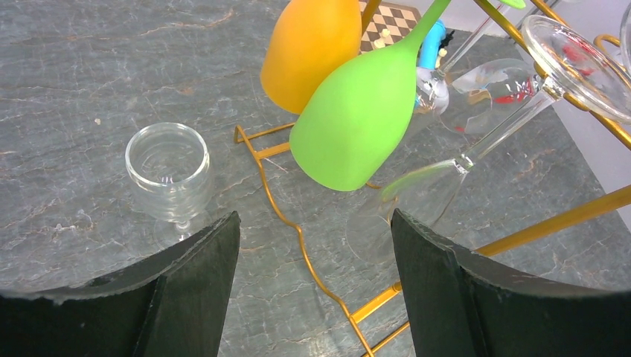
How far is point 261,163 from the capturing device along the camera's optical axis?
1.538ft

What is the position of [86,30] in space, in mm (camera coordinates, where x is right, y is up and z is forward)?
(-360, 230, 490)

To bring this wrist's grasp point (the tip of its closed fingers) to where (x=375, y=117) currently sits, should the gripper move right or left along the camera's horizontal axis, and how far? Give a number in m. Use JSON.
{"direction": "right", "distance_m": 0.039}

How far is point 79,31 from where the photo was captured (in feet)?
1.592

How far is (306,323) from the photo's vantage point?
0.391 metres

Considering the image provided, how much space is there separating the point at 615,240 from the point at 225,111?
0.776 meters

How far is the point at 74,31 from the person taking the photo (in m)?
0.483

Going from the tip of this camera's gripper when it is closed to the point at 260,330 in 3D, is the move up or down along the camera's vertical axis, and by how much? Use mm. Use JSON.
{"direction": "down", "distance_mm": 157}

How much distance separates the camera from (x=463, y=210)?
550 millimetres

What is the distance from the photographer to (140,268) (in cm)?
8.5

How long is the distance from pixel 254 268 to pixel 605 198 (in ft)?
1.131

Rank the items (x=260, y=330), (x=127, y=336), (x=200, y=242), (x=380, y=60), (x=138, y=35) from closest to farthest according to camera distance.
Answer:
(x=127, y=336)
(x=200, y=242)
(x=380, y=60)
(x=260, y=330)
(x=138, y=35)

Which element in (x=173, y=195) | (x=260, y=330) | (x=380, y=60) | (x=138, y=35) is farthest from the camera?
(x=138, y=35)

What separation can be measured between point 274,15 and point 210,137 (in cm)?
32.0

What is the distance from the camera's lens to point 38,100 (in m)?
0.419

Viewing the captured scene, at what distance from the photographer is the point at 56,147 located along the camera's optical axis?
0.398 metres

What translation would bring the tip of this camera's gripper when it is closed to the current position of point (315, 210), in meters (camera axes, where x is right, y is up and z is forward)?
(-0.005, -0.026, 0.316)

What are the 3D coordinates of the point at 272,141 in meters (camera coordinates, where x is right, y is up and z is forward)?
(-0.074, 0.059, 0.498)

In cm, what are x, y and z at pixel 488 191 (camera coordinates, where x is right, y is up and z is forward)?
(30.8, -2.1, 58.8)

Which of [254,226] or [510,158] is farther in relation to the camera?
[510,158]

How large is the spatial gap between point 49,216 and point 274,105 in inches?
13.04

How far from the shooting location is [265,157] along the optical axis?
479mm

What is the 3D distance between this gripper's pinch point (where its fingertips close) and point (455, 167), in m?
0.116

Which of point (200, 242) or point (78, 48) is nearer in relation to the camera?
point (200, 242)

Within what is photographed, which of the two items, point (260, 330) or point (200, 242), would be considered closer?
point (200, 242)

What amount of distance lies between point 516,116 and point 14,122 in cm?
53.7

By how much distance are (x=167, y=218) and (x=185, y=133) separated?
7.8 centimetres
